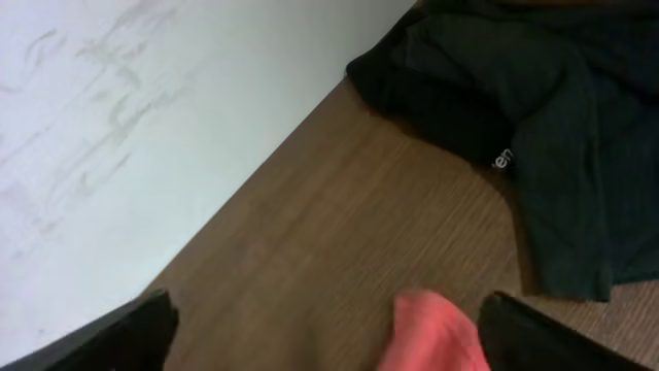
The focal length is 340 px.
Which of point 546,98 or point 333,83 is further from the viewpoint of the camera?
point 333,83

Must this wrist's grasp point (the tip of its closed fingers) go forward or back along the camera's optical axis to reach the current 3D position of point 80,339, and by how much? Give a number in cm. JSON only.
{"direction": "back", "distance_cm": 3.2}

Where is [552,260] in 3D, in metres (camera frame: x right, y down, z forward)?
(0.142, 0.048, 0.208)

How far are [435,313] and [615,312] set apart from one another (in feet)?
0.325

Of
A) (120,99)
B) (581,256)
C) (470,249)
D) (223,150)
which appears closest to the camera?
(581,256)

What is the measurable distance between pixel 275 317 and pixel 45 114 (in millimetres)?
241

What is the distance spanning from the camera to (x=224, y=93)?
1.117 ft

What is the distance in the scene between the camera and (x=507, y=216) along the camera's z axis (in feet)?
0.803

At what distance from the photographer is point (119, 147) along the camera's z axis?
0.298 metres

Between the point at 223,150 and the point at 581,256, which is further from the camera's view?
the point at 223,150

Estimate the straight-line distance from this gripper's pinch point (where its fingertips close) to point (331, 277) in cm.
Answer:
18.6

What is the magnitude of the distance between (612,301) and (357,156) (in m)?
0.224

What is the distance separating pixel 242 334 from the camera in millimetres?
280

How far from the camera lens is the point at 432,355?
8.31 inches

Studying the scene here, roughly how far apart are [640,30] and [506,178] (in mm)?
138

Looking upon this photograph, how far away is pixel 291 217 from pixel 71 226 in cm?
19.7

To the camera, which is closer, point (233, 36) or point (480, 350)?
point (480, 350)

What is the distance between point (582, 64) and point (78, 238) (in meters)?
0.439

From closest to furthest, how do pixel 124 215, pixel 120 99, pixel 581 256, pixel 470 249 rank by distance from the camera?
1. pixel 581 256
2. pixel 470 249
3. pixel 120 99
4. pixel 124 215

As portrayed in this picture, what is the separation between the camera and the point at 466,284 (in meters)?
0.230

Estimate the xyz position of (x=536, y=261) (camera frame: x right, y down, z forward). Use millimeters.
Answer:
(137, 50, 216)

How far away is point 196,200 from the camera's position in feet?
1.195

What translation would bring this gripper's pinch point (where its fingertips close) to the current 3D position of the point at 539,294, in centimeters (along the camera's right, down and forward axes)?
(13.4, 3.4, 11.4)

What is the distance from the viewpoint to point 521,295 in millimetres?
213

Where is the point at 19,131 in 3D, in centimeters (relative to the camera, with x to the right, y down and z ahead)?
(-23.3, -4.0, 25.1)

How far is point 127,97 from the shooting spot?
0.940 ft

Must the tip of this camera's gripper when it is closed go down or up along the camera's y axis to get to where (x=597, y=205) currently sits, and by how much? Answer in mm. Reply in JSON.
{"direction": "up", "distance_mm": 21}
